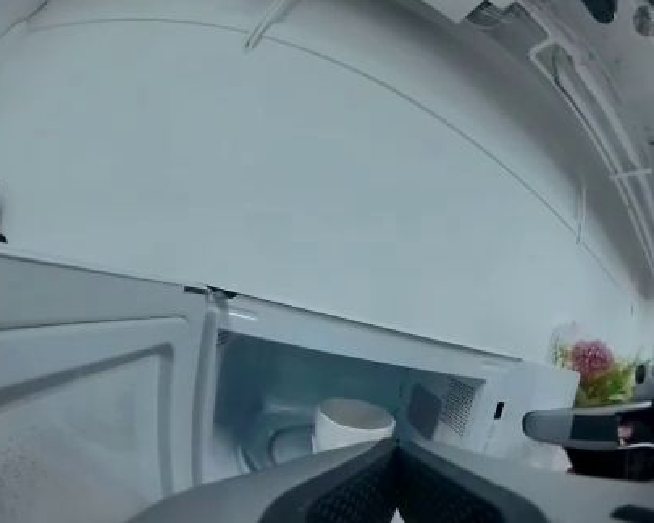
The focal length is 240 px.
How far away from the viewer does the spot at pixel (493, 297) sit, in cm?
116.4 cm
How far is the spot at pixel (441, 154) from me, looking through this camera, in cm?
120.5 cm
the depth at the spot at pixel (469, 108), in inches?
51.9 in
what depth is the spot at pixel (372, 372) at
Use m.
0.464 m
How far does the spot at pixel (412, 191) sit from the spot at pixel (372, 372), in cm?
93.2 cm
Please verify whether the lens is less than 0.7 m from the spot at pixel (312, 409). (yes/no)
Yes
